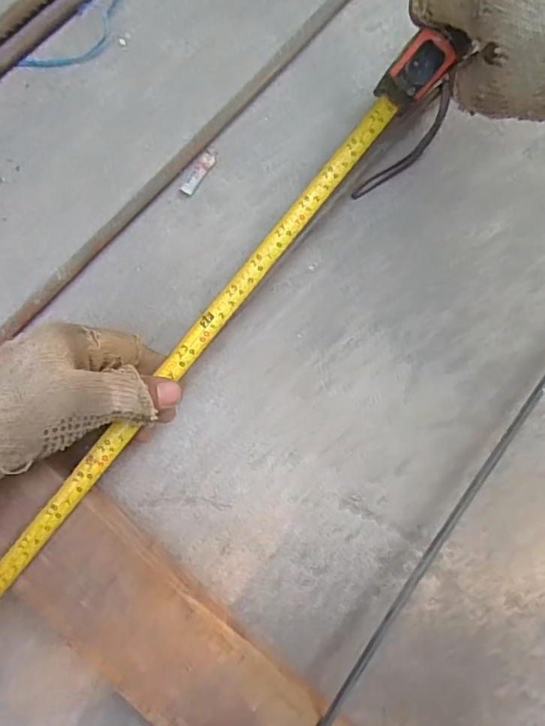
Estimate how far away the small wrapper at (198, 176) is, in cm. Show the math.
Edges: (213, 152), (182, 194)
Actual size ≈ 3.9 cm
Size in the image = √((213 - 182)² + (194 - 152)²) = 52 px
Focal length ≈ 560 px
Depth = focal length · actual size / size in the image = 560 · 3.9 / 52 = 42.0 cm
